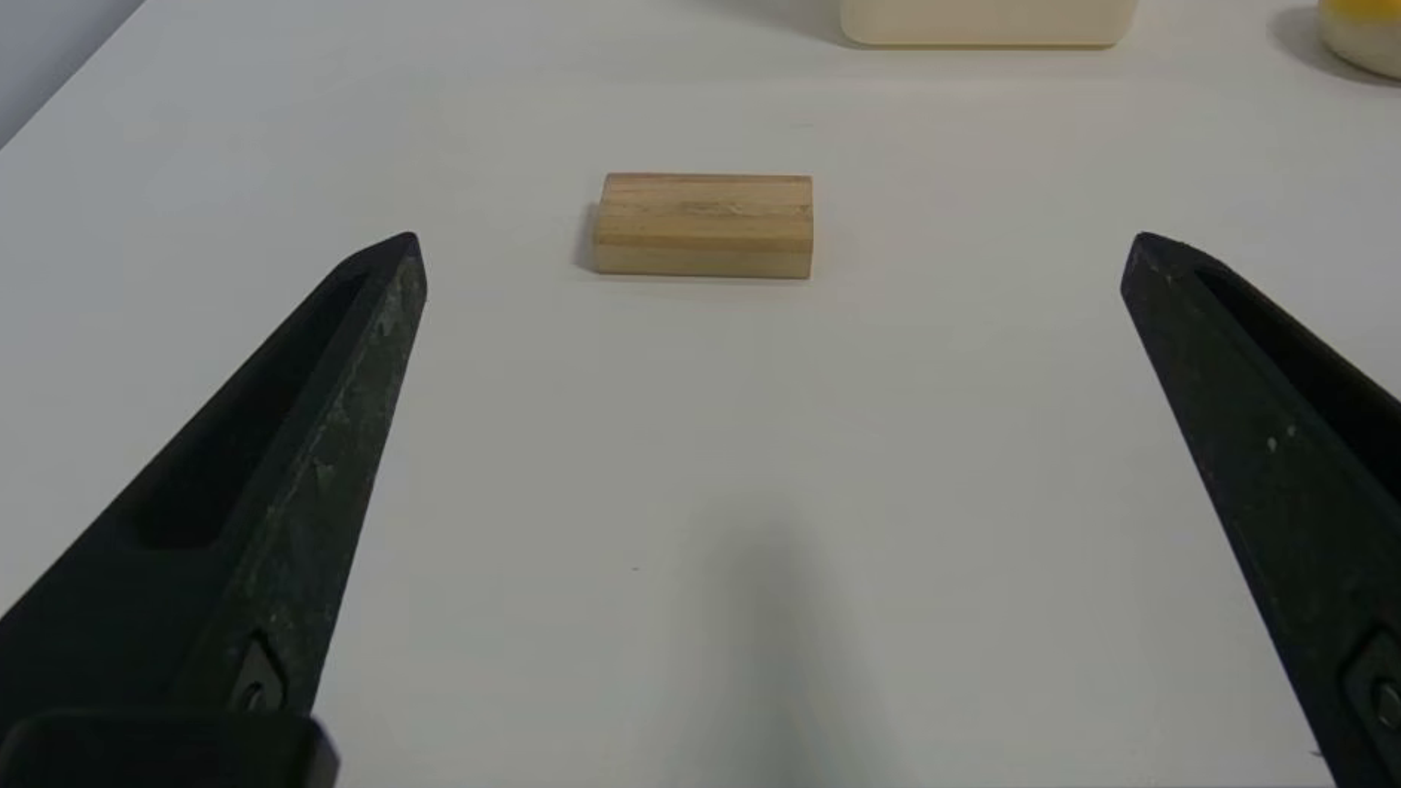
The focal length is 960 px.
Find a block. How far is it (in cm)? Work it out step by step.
Location: (684, 222)
Endpoints: (595, 223), (812, 227)
Size in pixels = √((812 − 595)² + (227 − 223)²) = 217 px
True size ≈ 6.2 cm
Distance = focal length × true size ÷ size in pixels = 960 × 6.2 ÷ 217 = 27.4 cm
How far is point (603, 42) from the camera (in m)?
0.39
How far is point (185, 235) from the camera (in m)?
0.30
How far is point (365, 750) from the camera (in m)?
0.18
